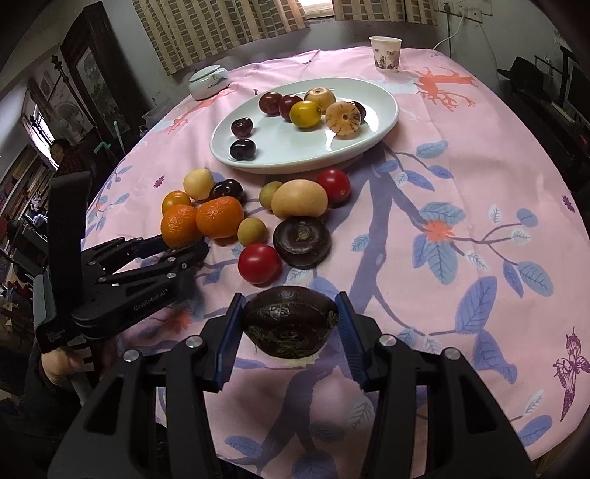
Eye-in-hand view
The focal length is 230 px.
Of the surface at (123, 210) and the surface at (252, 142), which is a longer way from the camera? the surface at (123, 210)
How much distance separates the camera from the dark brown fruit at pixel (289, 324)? about 4 inches
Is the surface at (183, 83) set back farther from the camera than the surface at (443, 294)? yes
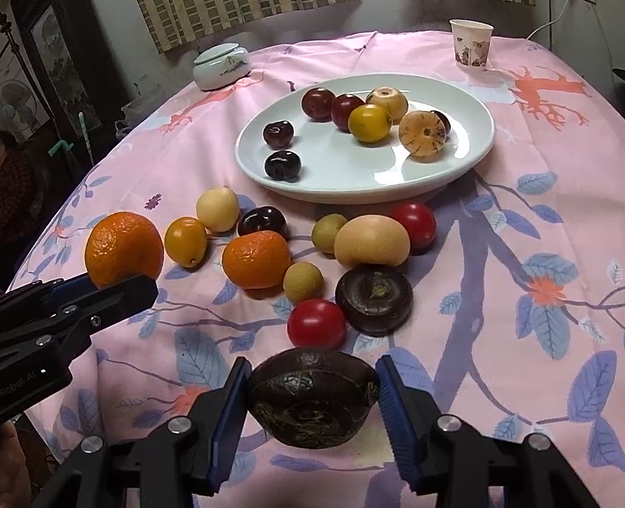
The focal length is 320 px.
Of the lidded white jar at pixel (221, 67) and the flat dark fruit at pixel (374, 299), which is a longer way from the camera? the lidded white jar
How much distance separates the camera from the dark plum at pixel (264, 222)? about 9 inches
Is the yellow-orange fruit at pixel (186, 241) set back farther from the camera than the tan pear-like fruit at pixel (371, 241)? yes
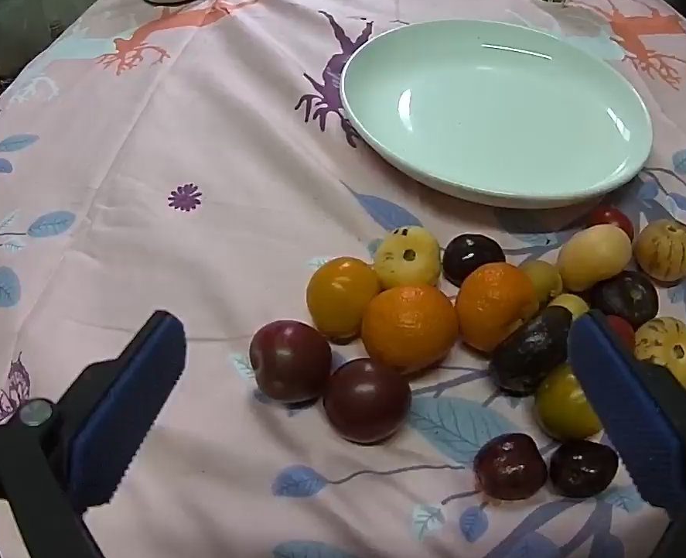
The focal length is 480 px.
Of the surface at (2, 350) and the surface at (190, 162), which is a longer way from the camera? the surface at (190, 162)
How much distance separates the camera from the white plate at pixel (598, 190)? about 10 inches
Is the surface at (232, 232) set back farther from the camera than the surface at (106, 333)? yes
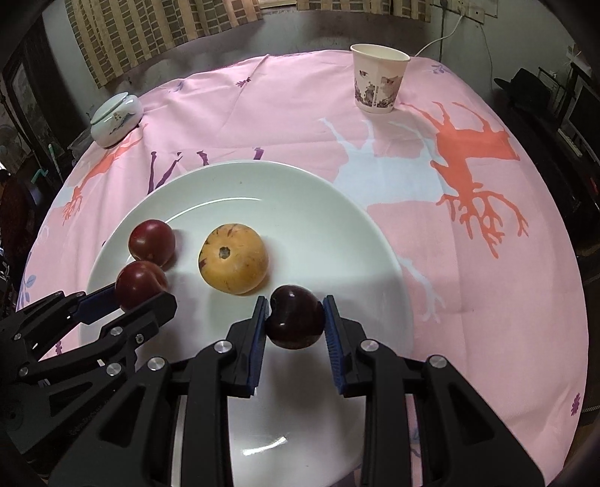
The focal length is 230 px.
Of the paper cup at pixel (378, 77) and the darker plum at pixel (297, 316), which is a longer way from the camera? the paper cup
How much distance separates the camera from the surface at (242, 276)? about 5 inches
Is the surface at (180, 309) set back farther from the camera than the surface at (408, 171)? no
